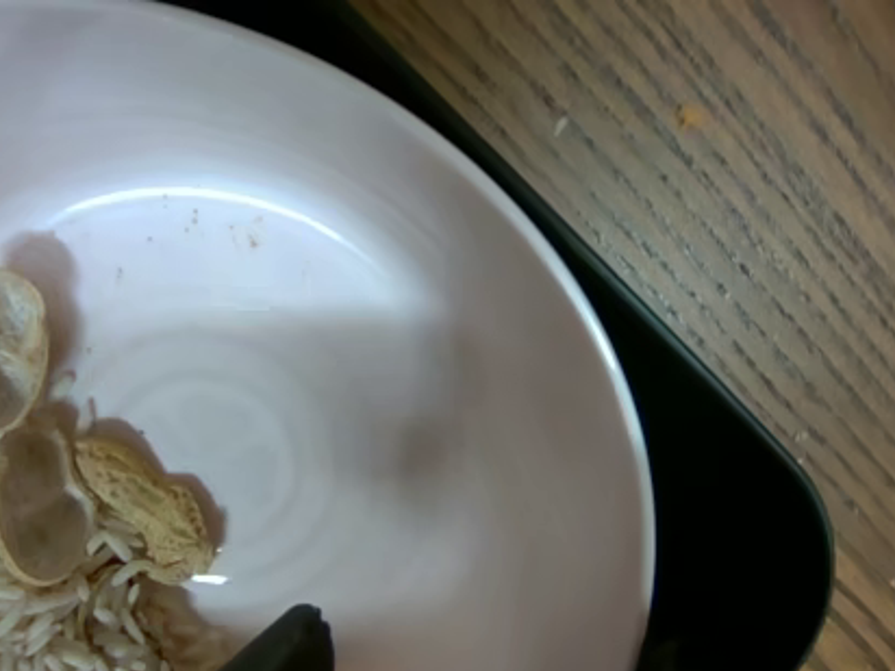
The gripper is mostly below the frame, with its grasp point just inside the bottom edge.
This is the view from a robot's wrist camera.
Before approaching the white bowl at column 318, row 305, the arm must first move 0.9 inches to the left and 1.5 inches up.
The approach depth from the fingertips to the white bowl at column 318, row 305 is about 1.2 inches.
